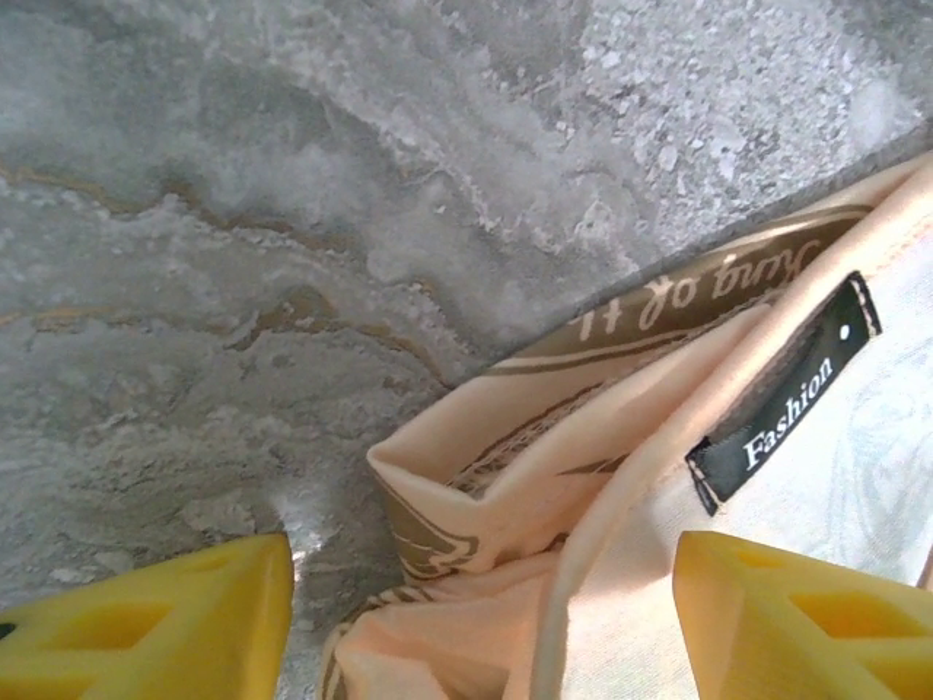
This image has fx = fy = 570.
Q: Which way should I slide the crop box to centre the dark neck label at (787, 394), right or left?
A: right
Q: If the dark neck label at (787, 394) were pushed to the right in the image, would it end up nearer the photo's centre?
A: no
